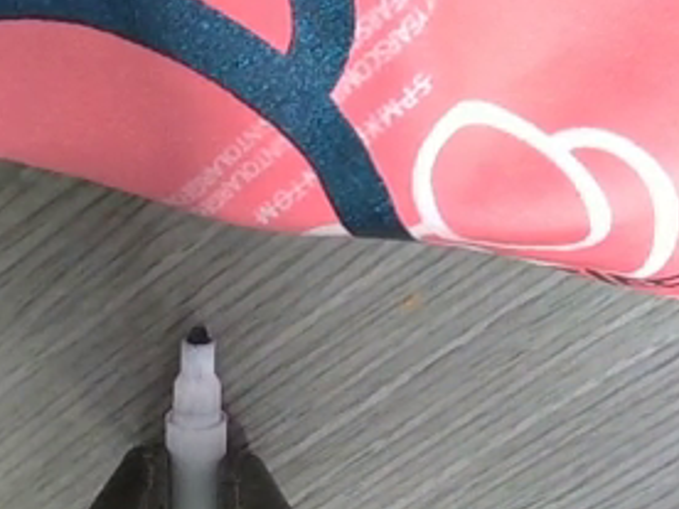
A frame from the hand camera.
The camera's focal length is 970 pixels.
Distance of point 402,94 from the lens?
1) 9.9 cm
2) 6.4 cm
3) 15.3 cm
1
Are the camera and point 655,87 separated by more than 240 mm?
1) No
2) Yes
1
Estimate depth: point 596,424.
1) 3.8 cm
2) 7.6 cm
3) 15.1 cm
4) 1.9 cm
3
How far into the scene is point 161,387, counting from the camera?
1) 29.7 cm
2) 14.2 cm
2
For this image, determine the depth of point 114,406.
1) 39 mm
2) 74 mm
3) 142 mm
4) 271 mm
3
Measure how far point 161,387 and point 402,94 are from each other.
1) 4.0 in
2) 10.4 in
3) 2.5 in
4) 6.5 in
3
